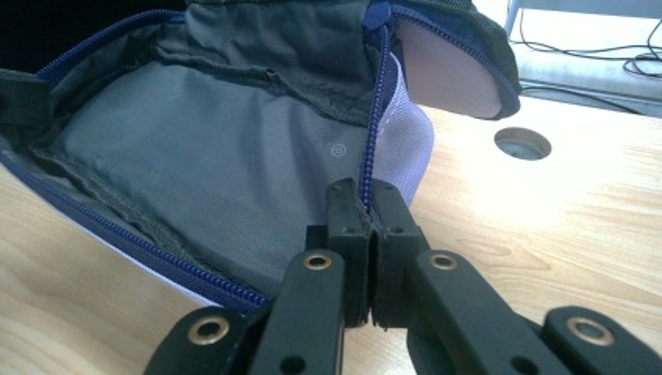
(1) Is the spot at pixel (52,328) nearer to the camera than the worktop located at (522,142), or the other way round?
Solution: The spot at pixel (52,328)
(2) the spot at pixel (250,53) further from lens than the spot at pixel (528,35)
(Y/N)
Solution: N
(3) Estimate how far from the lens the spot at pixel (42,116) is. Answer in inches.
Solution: 7.1 inches
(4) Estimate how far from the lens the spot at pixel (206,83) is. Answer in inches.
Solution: 8.0 inches
